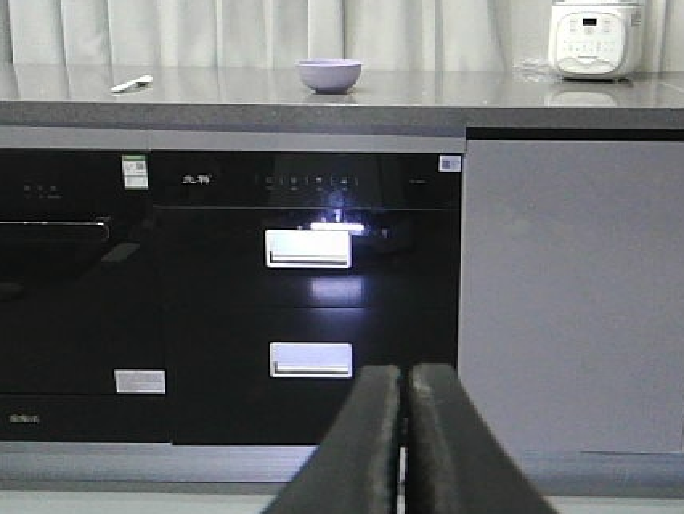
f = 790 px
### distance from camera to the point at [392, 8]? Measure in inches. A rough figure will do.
The point at [392, 8] sits about 78 in away.

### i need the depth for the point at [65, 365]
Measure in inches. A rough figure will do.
Its depth is about 66 in.

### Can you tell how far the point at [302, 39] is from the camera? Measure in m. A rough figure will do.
Around 2.05 m.

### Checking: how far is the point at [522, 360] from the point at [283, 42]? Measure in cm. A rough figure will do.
Somewhere around 102 cm.

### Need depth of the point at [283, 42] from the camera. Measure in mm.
Roughly 2038 mm.

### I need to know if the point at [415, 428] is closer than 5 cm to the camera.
No

